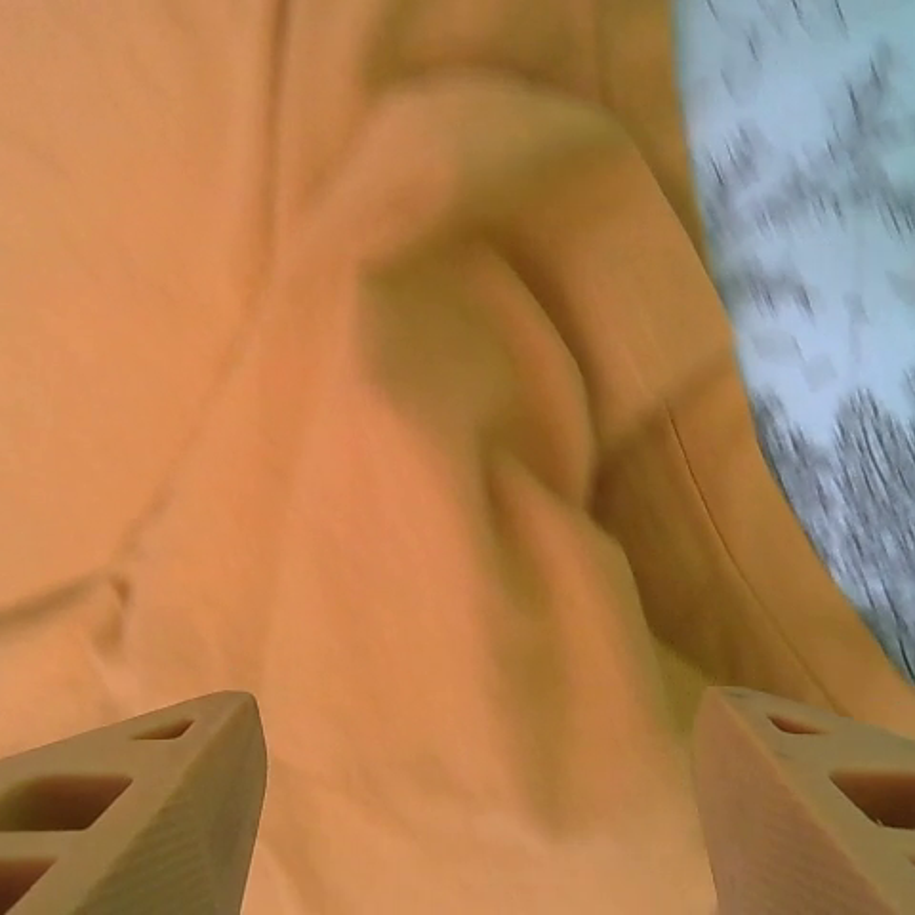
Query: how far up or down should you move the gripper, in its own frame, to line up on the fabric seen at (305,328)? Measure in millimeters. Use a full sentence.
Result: Relative to where the jaws point in the wrist view, the fabric seen at (305,328) is 22 millimetres up.
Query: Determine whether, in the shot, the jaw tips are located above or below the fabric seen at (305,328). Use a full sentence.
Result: In the shot, the jaw tips are below the fabric seen at (305,328).
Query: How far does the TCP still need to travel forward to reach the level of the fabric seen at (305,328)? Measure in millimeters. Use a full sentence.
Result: The approach depth from the fingertips to the fabric seen at (305,328) is about 97 millimetres.
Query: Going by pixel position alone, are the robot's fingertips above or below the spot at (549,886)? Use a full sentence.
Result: The robot's fingertips appear above the spot at (549,886) in the picture.
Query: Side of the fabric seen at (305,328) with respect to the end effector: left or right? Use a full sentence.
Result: The fabric seen at (305,328) is positioned to the gripper's left.
